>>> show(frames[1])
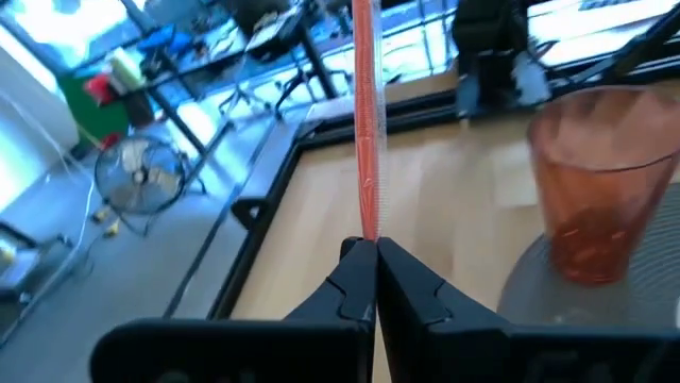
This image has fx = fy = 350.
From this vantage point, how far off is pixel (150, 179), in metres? 2.53 m
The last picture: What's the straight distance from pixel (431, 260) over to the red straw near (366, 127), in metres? 0.32 m
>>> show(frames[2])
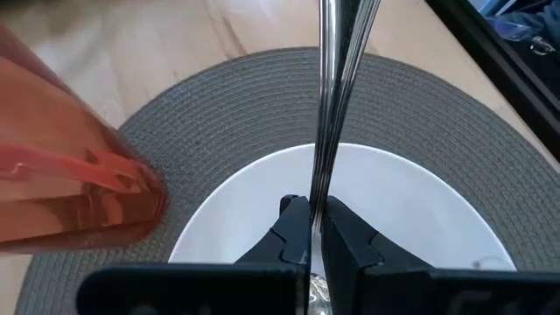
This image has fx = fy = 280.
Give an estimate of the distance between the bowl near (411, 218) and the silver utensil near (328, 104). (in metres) 0.14 m
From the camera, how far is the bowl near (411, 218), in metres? 0.19 m
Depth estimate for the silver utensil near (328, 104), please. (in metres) 0.09 m
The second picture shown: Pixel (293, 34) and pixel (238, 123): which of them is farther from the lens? Pixel (293, 34)
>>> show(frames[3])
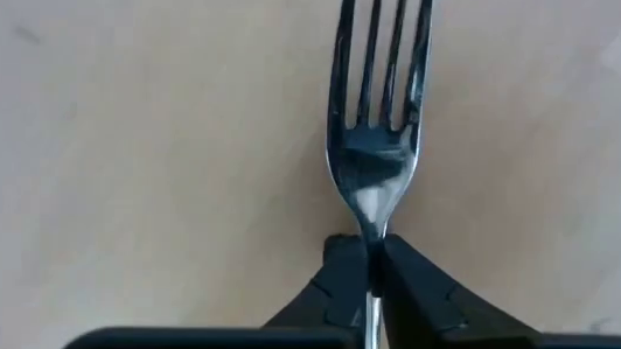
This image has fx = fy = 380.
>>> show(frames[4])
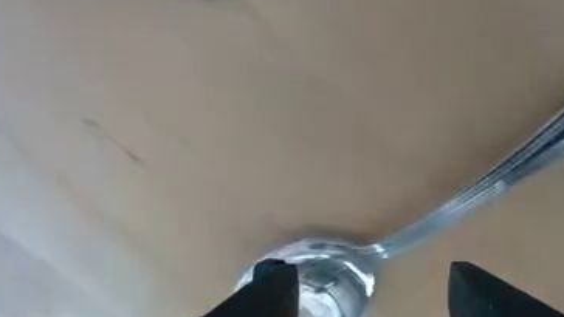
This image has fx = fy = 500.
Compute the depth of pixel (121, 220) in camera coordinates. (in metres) 0.19 m
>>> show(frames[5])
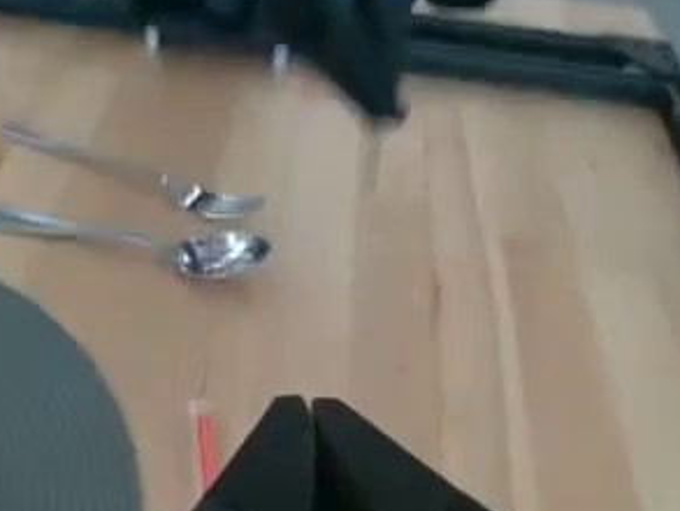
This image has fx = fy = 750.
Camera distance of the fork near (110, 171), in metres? 0.55 m
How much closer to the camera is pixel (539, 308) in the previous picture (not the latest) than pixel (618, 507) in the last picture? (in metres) 0.34 m
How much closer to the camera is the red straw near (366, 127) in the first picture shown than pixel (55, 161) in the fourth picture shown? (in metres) 0.07 m
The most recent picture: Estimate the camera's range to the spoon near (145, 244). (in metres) 0.49 m
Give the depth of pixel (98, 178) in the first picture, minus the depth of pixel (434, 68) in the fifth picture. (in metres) 1.88 m
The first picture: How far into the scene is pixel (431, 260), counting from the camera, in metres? 0.40 m
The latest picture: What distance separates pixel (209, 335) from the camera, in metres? 0.44 m
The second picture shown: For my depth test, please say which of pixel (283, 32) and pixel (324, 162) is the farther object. Pixel (283, 32)
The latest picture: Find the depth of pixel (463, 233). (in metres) 0.58 m
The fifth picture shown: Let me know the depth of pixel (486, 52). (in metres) 0.77 m
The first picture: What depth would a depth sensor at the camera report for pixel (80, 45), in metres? 3.69 m
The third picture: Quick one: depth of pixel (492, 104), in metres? 0.10 m
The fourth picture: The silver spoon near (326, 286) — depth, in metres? 0.17 m
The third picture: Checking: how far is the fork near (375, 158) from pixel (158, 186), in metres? 0.06 m
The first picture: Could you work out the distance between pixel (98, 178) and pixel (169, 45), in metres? 1.18 m
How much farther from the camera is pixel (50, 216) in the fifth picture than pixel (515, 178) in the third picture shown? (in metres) 0.39 m
